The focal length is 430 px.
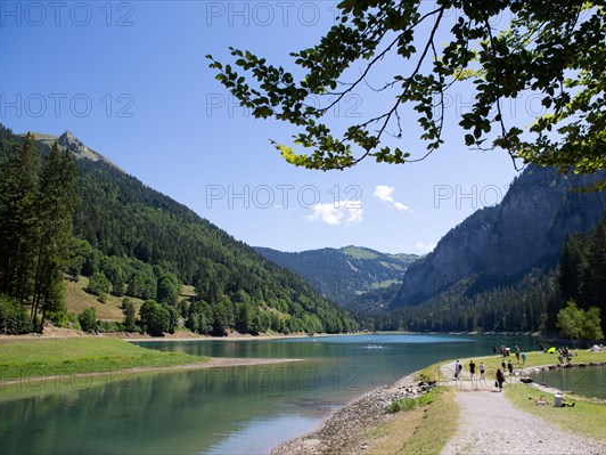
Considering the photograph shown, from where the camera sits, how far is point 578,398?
2865 centimetres

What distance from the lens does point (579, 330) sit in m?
72.2

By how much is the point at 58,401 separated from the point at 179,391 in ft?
35.6

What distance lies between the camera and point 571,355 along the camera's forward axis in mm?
55354

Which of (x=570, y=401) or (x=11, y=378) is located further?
(x=11, y=378)

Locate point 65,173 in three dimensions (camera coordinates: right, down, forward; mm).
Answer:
(-32373, -7311, 59350)

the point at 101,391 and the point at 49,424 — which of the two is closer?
the point at 49,424

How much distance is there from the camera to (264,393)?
42316mm

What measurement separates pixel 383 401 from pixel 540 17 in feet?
112

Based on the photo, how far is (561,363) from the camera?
51.9 meters

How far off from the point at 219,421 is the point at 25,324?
33.9m

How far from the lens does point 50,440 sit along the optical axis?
80.2ft

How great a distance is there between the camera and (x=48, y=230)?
185ft

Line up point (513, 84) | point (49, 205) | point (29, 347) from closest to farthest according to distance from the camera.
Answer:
point (513, 84) → point (29, 347) → point (49, 205)

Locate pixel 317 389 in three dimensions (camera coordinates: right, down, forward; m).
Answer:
(1.59, 17.58, 46.22)

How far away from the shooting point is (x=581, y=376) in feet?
140

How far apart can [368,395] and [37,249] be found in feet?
148

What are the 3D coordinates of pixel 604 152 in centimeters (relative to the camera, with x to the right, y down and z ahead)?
(446, -111, 614)

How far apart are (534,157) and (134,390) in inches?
1736

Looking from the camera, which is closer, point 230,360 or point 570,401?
point 570,401

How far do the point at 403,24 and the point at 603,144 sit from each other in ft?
12.6

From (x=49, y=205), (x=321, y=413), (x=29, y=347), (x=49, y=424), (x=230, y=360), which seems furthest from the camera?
(x=230, y=360)

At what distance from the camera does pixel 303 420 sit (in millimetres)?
31267
